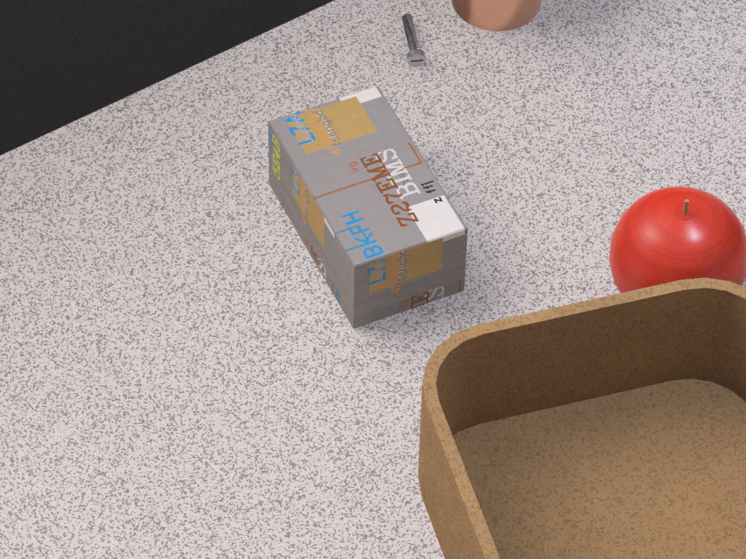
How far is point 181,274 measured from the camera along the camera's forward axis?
1713mm

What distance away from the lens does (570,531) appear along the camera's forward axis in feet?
5.251

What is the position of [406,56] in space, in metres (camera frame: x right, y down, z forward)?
(0.020, -0.132, 1.814)

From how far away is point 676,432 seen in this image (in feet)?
5.391

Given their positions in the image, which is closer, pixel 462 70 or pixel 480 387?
pixel 480 387

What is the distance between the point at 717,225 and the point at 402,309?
18.1 centimetres

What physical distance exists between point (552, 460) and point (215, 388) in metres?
0.187

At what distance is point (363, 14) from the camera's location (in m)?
1.846

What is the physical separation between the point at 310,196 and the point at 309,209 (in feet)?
0.041

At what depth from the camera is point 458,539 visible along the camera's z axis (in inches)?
60.93

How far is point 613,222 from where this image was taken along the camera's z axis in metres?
1.742

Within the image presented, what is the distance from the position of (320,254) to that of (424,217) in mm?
69

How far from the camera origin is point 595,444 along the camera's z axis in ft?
5.372

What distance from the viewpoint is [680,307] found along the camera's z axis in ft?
5.306

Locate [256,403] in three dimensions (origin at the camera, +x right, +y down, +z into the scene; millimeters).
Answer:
(-63, 67, 1655)

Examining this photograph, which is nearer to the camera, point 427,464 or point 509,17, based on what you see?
point 427,464

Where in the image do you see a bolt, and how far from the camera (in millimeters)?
[414,52], 1810 millimeters
